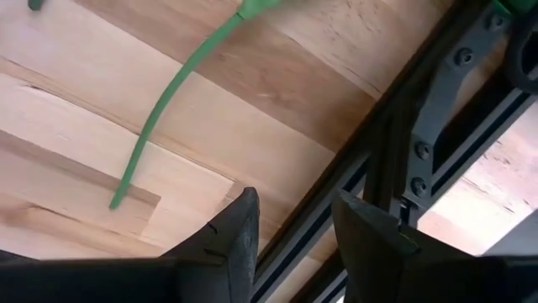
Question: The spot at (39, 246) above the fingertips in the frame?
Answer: No.

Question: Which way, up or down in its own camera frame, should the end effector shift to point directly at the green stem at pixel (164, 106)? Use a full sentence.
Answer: From the wrist cam's viewpoint, getting the tool on the green stem at pixel (164, 106) means going up.

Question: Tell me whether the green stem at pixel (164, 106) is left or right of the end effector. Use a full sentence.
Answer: For alignment with the green stem at pixel (164, 106), the direction of travel is left.

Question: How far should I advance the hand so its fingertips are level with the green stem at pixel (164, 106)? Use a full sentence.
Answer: The green stem at pixel (164, 106) lies ahead of the gripper tips, along the gripper axis, by 64 mm.

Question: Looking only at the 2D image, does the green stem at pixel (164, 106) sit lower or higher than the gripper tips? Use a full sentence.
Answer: The green stem at pixel (164, 106) is higher in the 2D image.

